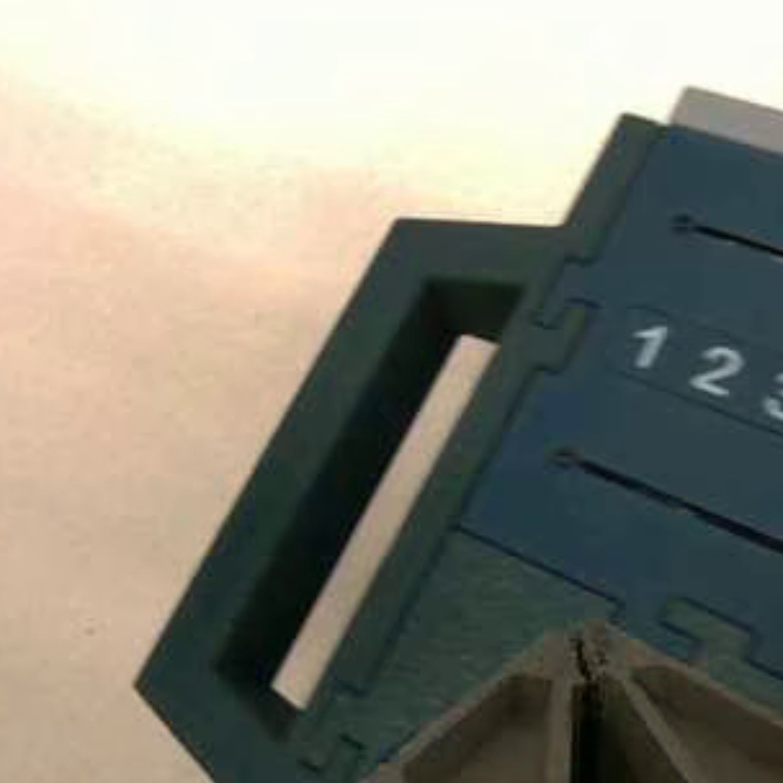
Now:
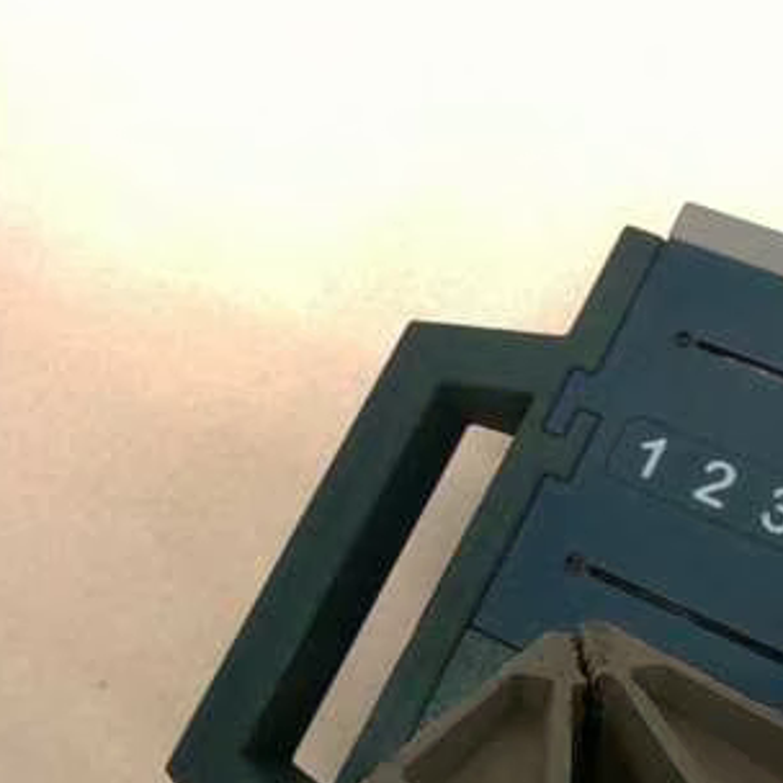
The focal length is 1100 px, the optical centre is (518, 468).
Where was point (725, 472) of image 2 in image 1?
[728, 359]
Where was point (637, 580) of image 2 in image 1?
[634, 474]
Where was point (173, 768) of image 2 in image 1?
[143, 686]
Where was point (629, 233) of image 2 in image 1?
[626, 120]
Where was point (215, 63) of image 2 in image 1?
[215, 6]
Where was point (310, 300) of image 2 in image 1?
[308, 236]
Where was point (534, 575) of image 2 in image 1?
[524, 472]
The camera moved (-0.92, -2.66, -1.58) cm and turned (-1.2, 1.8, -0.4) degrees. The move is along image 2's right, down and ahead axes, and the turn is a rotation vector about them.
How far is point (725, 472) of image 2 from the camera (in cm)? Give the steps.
Same point in image 1: (728, 359)
Lens distortion: small
Without the rotation = (728, 359) rotated by (1.2, -1.8, 0.4) degrees = (694, 338)
Shift in y = 338 − 472 = -134 px
Pixels from centre = 338 − 468 = -130 px
Depth = (focal length × move down − pixels from centre × move ahead) / shift = (1100 × (-2.66) − (-130) × (-1.58)) / (-134) = (-2926 − 205.4) / (-134) = -3131.4 / (-134) = 23.4 cm
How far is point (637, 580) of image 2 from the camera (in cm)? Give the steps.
Same point in image 1: (634, 474)
Lens distortion: small
Without the rotation = (634, 474) rotated by (1.2, -1.8, 0.4) degrees = (599, 452)
Shift in y = 452 − 580 = -128 px
Pixels from centre = 452 − 468 = -16 px
Depth = (focal length × move down − pixels from centre × move ahead) / shift = (1100 × (-2.66) − (-16) × (-1.58)) / (-128) = (-2926 − 25.28) / (-128) = -2951.28 / (-128) = 23.1 cm
